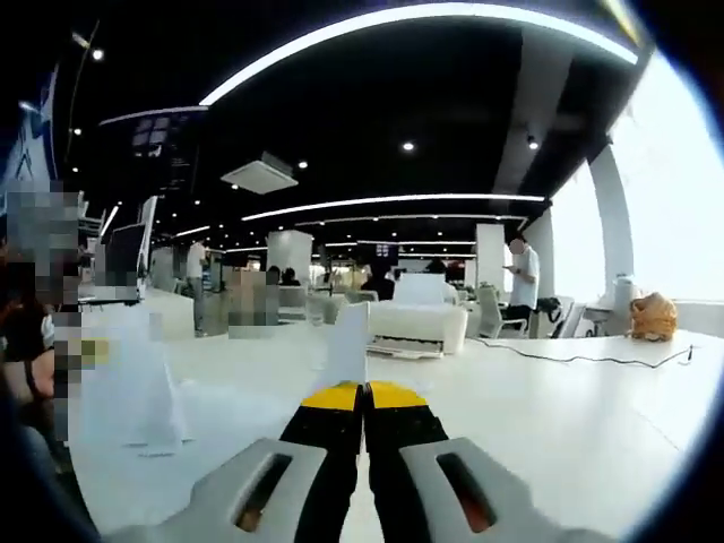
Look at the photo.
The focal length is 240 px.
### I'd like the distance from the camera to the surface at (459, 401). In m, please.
0.388 meters.

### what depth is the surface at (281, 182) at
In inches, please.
Depth: 130.8 inches.

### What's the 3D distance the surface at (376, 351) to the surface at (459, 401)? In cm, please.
Around 38.7 centimeters, point to point.

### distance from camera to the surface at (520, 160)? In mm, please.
It's about 2551 millimeters away.

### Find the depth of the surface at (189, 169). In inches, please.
It's roughly 24.6 inches from the lens.

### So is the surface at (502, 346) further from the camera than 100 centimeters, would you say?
no

